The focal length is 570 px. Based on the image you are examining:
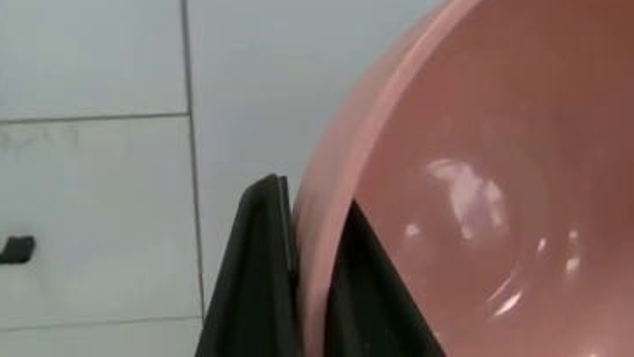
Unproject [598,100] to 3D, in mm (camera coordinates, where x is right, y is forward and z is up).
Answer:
(75, 167, 20)

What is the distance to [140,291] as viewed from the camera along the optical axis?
503mm

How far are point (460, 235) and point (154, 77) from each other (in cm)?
28.2

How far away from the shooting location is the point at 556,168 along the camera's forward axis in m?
0.179

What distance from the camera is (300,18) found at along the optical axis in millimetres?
394

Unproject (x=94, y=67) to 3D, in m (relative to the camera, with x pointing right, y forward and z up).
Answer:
(-0.149, 0.386, 0.075)

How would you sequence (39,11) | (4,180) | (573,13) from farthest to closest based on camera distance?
(4,180), (39,11), (573,13)

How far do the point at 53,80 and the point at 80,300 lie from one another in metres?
0.211

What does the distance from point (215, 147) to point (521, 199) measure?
11.46 inches

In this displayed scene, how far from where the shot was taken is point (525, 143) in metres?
0.175

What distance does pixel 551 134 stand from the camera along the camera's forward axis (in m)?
0.174

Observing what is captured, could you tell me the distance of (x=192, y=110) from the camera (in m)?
0.417

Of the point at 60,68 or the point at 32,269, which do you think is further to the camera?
the point at 32,269

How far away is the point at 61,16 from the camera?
1.194ft

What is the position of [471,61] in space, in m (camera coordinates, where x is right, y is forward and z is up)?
(0.038, 0.155, 0.029)

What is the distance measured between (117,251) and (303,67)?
21.9 centimetres

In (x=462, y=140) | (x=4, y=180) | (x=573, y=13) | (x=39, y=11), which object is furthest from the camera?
(x=4, y=180)

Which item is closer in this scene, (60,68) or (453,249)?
(453,249)

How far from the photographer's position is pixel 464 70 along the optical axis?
156 mm

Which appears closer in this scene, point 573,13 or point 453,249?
point 573,13

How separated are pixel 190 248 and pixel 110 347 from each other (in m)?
0.149

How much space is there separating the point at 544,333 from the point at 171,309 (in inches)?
15.82

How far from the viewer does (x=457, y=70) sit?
0.155 meters
